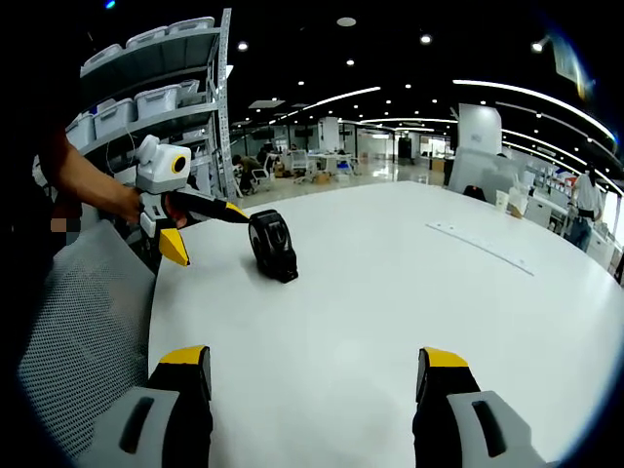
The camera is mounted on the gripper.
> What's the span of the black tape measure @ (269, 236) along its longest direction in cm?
10.8 cm
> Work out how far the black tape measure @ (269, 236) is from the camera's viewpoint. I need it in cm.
27.4 cm
